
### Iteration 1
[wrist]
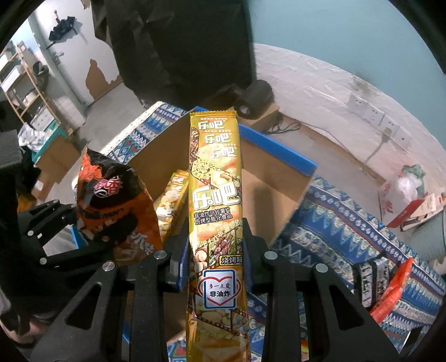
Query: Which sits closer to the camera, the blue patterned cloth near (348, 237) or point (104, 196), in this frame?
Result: point (104, 196)
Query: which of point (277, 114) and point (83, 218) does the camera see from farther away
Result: point (277, 114)
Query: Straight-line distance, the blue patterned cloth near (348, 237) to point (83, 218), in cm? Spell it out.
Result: thirty-six centimetres
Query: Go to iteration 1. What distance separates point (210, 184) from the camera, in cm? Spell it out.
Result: eleven centimetres
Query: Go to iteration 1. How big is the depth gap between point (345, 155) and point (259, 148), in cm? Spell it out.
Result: forty-four centimetres

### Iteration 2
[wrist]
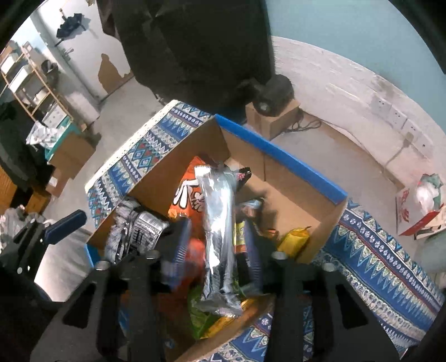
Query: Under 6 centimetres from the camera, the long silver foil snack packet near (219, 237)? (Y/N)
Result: N
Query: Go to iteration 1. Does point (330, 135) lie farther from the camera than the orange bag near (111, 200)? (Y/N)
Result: Y
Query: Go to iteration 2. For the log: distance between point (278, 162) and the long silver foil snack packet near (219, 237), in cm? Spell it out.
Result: thirteen centimetres
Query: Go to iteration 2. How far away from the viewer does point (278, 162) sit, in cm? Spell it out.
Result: twenty-two centimetres
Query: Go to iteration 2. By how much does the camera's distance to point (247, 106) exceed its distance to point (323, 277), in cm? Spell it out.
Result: seventy-one centimetres
